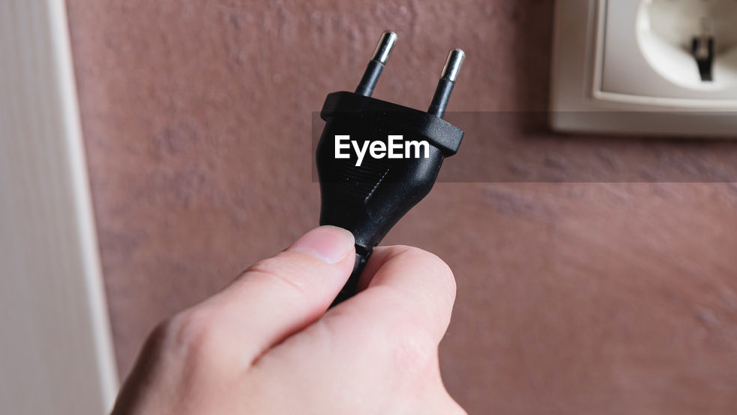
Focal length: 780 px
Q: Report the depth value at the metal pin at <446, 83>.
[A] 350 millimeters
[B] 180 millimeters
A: [B] 180 millimeters
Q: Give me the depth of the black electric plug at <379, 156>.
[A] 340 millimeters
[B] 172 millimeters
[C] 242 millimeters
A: [B] 172 millimeters
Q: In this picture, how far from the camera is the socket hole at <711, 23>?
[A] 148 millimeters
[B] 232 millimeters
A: [B] 232 millimeters
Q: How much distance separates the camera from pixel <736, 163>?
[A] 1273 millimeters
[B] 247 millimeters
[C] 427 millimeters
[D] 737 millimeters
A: [B] 247 millimeters
